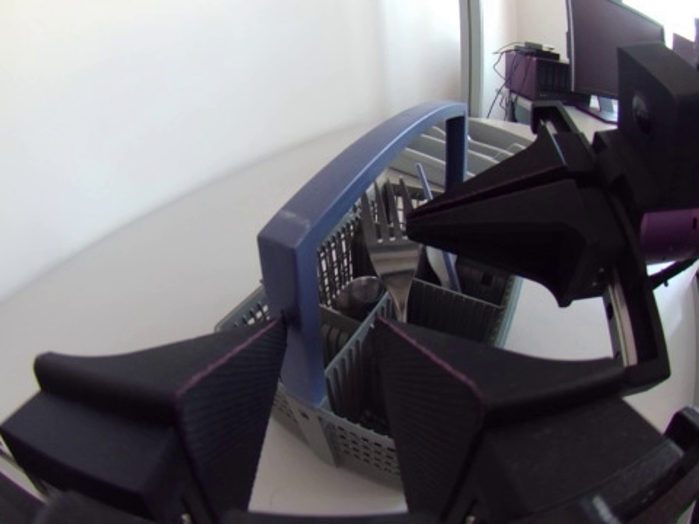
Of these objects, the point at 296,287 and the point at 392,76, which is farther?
the point at 392,76

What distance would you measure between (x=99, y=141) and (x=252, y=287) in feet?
1.37

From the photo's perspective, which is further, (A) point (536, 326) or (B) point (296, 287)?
(A) point (536, 326)

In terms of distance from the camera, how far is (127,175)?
514 mm

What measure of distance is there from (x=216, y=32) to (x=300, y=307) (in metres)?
0.67

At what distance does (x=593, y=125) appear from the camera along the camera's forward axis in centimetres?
89.2

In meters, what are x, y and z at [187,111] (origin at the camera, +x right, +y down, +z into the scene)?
(-0.322, -0.298, 0.552)

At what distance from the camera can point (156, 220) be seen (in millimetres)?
540

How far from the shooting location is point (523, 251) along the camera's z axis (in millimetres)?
121

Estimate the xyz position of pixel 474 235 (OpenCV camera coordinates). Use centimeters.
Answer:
(5.0, -1.0, 12.6)

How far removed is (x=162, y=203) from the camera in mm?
594

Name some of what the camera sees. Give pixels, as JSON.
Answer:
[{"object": "fork", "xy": [385, 261]}]

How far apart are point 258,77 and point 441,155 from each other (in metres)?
0.43

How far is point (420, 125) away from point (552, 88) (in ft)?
4.56

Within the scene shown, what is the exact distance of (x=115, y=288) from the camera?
0.39 metres

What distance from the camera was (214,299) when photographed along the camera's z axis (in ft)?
1.23

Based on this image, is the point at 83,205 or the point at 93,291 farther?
the point at 83,205

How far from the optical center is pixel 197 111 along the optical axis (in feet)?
1.86
